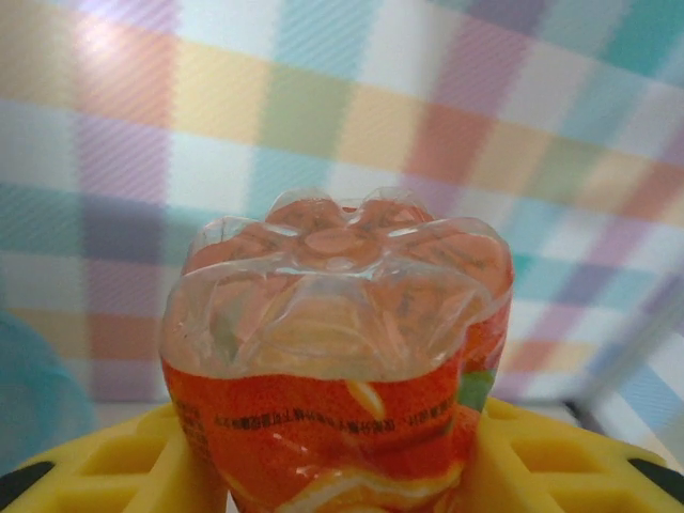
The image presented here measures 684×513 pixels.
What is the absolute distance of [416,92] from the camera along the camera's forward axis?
1.473 feet

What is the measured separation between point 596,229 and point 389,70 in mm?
416

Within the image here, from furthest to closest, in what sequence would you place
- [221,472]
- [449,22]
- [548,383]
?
[548,383] > [449,22] > [221,472]

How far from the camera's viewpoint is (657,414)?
2.563 feet

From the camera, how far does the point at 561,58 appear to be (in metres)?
0.46

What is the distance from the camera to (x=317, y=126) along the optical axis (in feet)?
1.48

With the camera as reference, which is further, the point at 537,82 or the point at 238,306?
the point at 537,82

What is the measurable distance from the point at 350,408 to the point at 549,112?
539 millimetres

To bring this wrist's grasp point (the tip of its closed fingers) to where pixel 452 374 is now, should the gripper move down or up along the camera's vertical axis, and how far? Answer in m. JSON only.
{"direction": "up", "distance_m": 0.017}

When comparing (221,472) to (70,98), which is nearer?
(221,472)

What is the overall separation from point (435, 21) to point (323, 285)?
0.43 m

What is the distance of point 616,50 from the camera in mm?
464

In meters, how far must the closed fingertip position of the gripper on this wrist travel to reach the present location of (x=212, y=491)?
0.03

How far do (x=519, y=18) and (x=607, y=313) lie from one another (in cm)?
57.2

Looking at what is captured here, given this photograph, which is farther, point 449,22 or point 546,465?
point 449,22

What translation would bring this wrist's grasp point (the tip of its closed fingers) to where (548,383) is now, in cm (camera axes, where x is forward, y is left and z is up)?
(76.9, -44.0, -22.4)

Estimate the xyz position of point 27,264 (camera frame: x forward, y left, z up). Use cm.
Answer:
(48.1, 35.8, -0.8)

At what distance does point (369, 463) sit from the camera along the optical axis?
0.200 feet

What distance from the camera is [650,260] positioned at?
2.270 feet

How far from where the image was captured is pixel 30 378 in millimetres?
338

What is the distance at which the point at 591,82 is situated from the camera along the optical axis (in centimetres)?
48.0

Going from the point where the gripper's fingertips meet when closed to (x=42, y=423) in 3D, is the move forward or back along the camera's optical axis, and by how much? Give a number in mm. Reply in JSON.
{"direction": "forward", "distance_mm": 229}

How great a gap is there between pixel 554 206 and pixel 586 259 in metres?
0.14

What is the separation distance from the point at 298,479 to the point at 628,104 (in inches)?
24.28

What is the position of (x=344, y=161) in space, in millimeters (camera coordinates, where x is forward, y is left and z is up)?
(481, -10, 110)

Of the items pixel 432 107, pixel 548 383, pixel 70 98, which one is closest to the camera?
pixel 70 98

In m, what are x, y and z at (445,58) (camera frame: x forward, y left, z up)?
(0.433, -0.113, 0.207)
